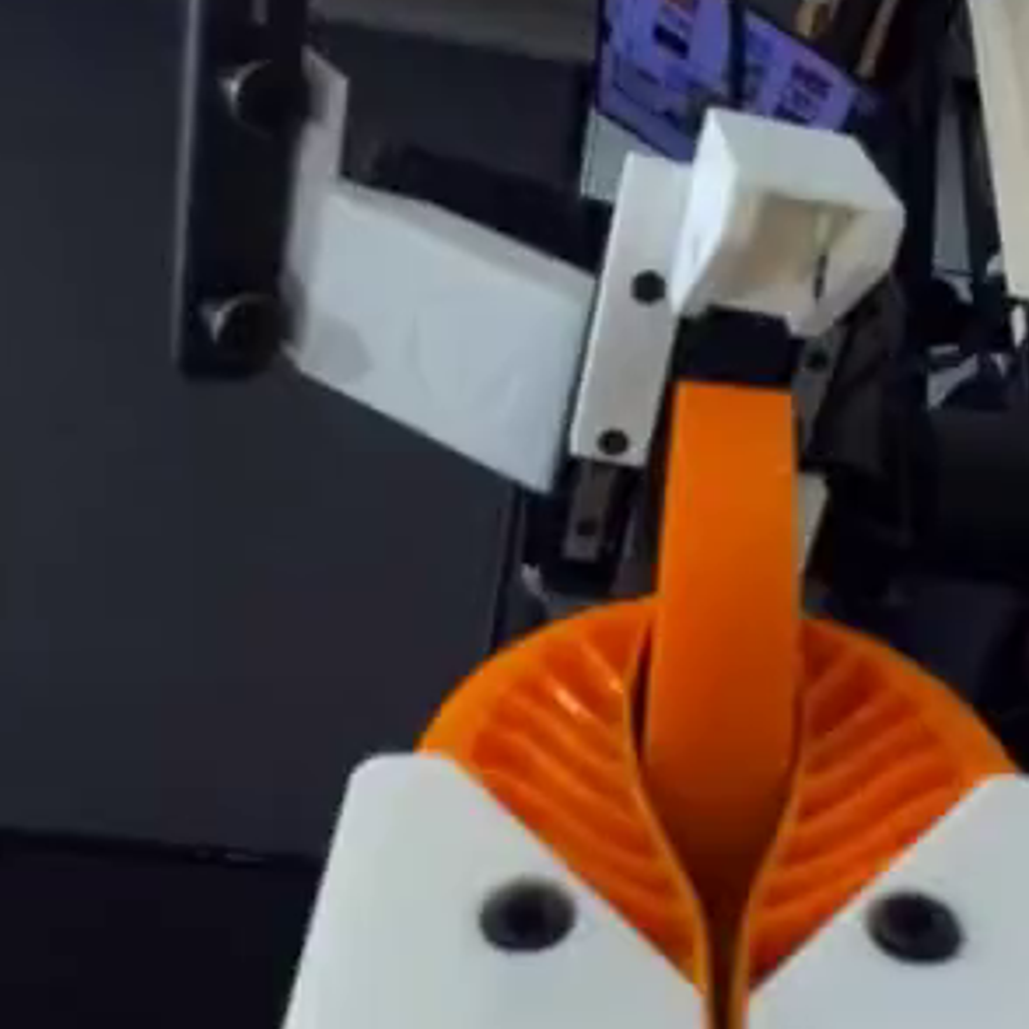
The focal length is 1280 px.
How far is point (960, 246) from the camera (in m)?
0.781
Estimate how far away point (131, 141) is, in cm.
277.3
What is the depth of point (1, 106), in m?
2.762
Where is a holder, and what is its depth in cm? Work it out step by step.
Pixel: (792, 208)
Edge pixels: (683, 207), (892, 252)
Size in the image = sqrt((892 - 683)^2 + (252 - 207)^2) = 214 px
Actual size: about 4.5 cm
Distance from the camera = focal length * actual size / size in the image = 1280 * 4.5 / 214 = 26.9 cm
